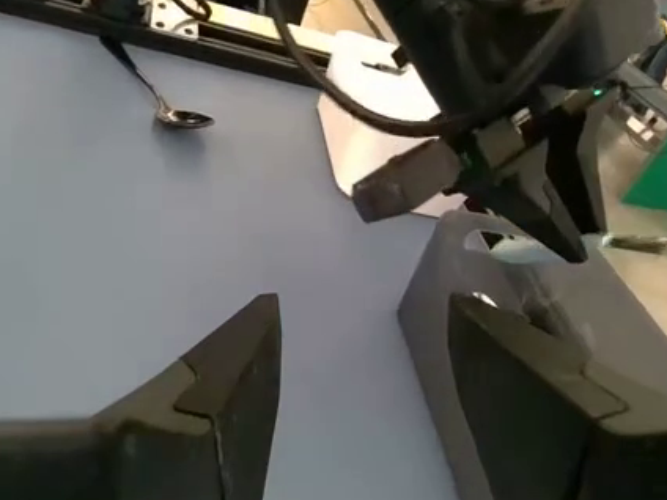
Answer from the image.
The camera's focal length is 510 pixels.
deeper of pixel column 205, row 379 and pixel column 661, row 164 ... Pixel column 661, row 164
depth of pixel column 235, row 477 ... 0.069 m
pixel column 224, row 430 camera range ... 0.062 m
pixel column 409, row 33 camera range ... 0.248 m
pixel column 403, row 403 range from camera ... 0.324 m
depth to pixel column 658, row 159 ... 2.882 m
